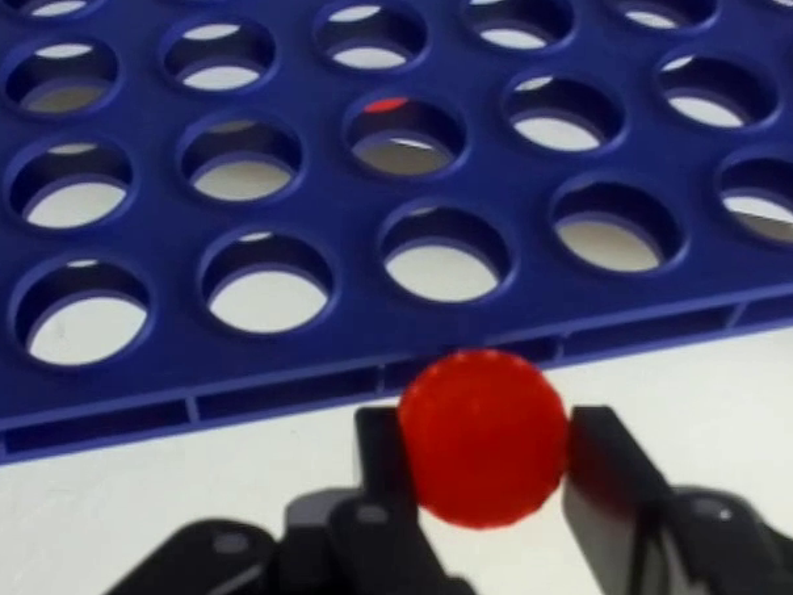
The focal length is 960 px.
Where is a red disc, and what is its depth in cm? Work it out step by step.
Position in the image: (483, 418)
Edge pixels: (468, 351), (506, 525)
Apparent size = sqrt((506 - 468)^2 + (525 - 351)^2) = 178 px
Physical size: about 2.9 cm
Depth = focal length * physical size / apparent size = 960 * 2.9 / 178 = 15.6 cm
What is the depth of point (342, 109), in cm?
20.4
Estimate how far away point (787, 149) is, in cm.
19.9
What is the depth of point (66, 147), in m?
0.198
